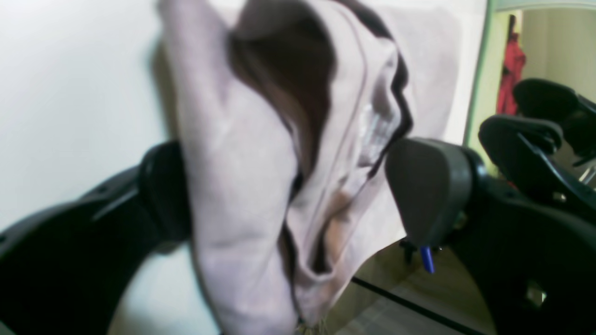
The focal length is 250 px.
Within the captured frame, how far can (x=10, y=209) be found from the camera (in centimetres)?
6.6

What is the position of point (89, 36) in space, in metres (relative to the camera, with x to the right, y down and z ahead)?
(-0.062, -0.039, 0.072)

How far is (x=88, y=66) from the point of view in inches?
2.86

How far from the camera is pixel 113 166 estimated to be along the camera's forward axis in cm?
8.1

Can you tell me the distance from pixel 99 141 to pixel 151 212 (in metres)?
0.031

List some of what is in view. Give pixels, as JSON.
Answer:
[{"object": "t-shirt", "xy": [233, 162]}]

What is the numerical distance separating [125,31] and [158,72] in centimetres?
1.4

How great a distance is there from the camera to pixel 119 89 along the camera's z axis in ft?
0.259

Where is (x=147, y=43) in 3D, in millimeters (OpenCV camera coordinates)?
(-51, -41, 82)

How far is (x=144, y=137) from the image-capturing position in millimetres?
84

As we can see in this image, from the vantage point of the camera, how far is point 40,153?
6.8cm

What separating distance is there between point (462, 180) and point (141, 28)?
0.105m

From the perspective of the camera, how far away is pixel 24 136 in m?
0.066

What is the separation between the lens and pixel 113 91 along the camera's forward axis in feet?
0.255
